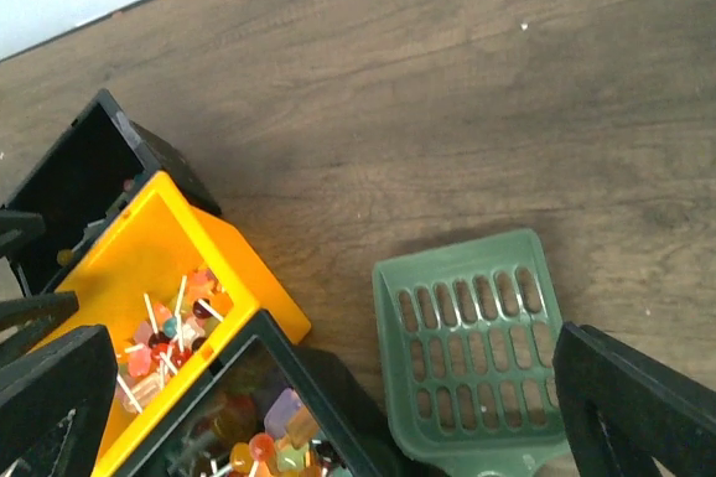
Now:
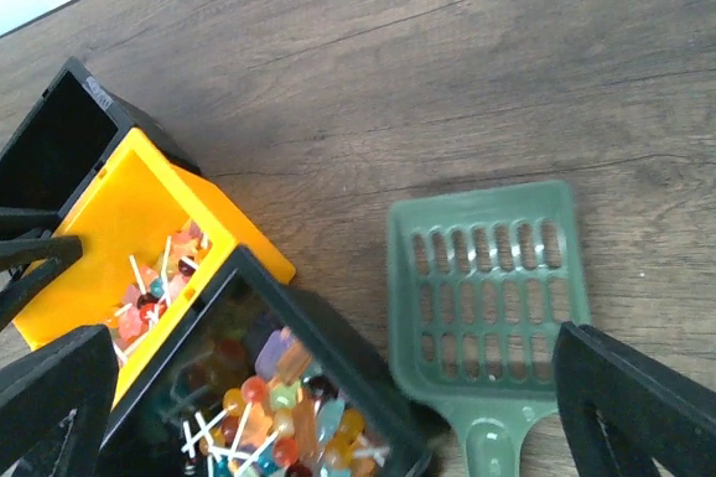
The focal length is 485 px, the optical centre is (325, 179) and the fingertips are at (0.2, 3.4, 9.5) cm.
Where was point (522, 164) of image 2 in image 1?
[532, 199]
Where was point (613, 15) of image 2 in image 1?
[624, 61]
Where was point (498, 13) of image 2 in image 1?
[513, 53]
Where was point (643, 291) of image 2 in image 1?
[648, 329]
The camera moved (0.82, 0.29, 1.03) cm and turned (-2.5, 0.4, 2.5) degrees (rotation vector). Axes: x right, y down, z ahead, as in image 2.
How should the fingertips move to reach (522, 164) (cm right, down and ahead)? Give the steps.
Same point in image 1: (532, 199)
Lens distortion: small
Corrected for the turn = (532, 199) rotated by (2.5, -0.4, -2.5) degrees = (528, 169)
Shift in x = 528 - 522 = 6 px, too small to triangulate
Depth by eye: about 25.4 cm
Right of the camera = (x - centre x) * depth / focal length = (522 - 325) * 25.4 / 485 = 10.3 cm
Down from the camera = (y - centre y) * depth / focal length = (164 - 179) * 25.4 / 485 = -0.8 cm
Offset = (right, down, depth) - fingertips = (10.3, -0.8, 25.4) - (0.2, 3.4, 9.5) = (10.1, -4.2, 15.9) cm
Is that point where the fingertips would close? no
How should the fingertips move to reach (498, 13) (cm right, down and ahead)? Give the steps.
Same point in image 1: (513, 53)
Lens distortion: small
Corrected for the turn = (513, 53) rotated by (2.5, -0.4, -2.5) degrees = (505, 22)
Shift in y = 22 - 13 = 9 px, too small to triangulate
Depth by eye: about 29.0 cm
Right of the camera: about 10.4 cm
Down from the camera: about -10.1 cm
Offset = (right, down, depth) - fingertips = (10.4, -10.1, 29.0) - (0.2, 3.4, 9.5) = (10.2, -13.5, 19.5) cm
Is that point where the fingertips would close? no
